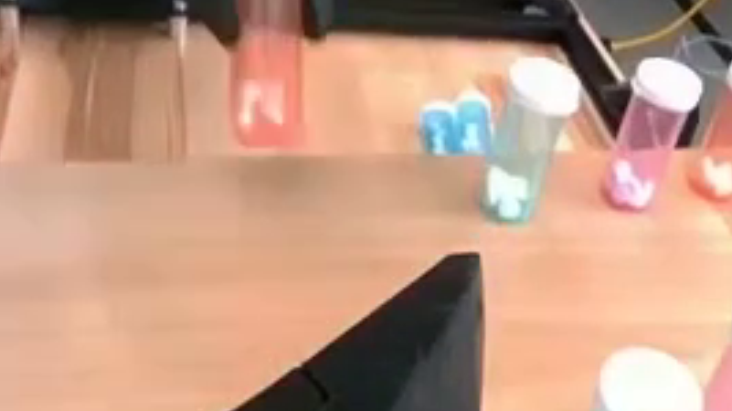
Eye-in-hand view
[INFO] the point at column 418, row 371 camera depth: 7.5 centimetres
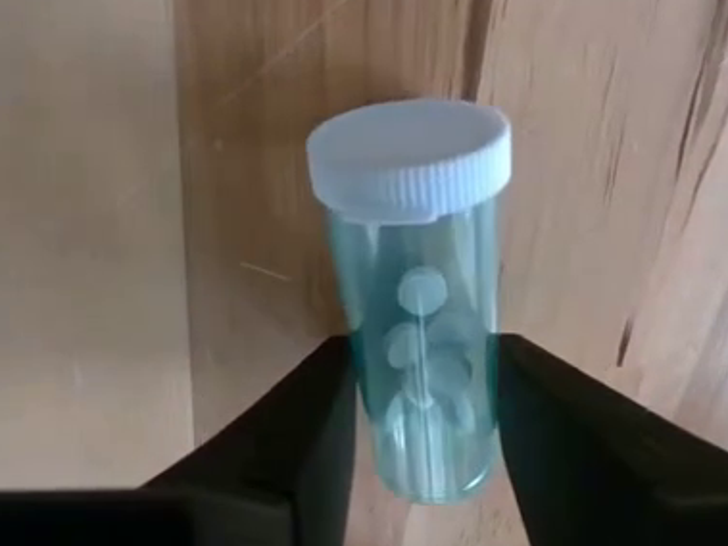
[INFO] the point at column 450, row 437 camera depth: 10.2 centimetres
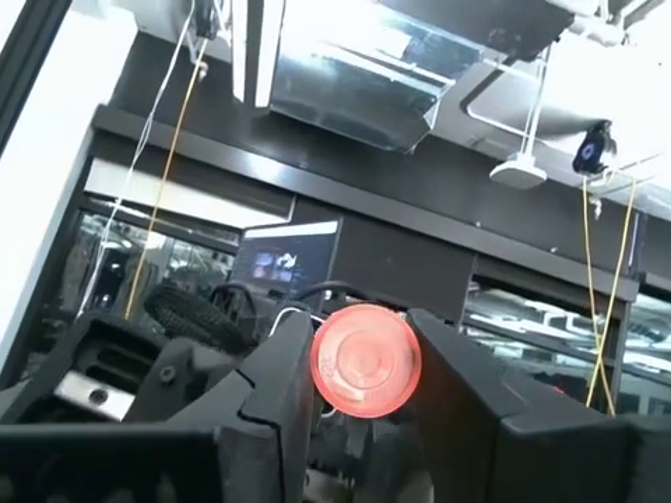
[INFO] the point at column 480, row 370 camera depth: 7.4 centimetres
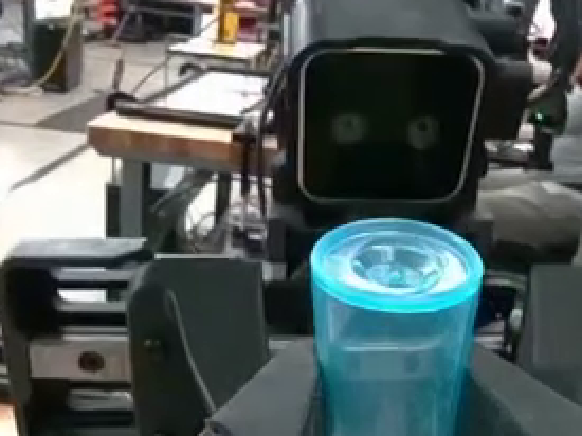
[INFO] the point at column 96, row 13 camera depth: 537.5 centimetres
